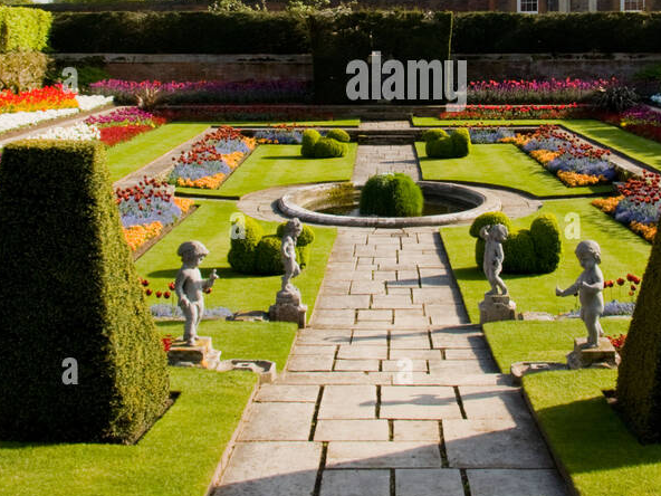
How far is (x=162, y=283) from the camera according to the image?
10.4m

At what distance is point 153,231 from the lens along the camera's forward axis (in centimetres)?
1263

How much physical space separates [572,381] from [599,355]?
1.68 feet

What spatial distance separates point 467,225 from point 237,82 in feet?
62.3

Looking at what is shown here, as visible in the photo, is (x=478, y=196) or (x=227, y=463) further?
(x=478, y=196)

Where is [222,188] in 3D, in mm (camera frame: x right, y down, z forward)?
(-1920, -1098, 16541)

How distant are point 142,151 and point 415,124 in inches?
289

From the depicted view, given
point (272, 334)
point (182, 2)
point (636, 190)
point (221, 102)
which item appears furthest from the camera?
point (182, 2)

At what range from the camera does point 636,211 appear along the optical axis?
1262cm

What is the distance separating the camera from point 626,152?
58.4ft

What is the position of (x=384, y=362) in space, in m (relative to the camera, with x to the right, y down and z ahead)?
(0.47, 0.95, 7.78)

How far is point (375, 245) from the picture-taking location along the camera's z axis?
41.2ft

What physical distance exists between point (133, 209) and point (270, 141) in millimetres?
9529

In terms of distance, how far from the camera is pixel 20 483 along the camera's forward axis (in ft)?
17.2

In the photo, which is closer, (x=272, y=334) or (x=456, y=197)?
(x=272, y=334)

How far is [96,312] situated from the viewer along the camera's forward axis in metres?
5.63

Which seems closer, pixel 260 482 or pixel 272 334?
pixel 260 482

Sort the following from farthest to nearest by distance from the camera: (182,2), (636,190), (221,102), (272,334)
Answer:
(182,2) → (221,102) → (636,190) → (272,334)

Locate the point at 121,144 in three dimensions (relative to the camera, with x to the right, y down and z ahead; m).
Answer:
(-4.81, -2.42, 21.31)

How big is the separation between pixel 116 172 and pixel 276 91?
12477 millimetres

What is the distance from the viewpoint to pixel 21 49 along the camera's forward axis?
92.6 ft

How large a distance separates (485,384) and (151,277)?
4821 millimetres

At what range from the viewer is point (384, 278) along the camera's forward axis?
10800 millimetres
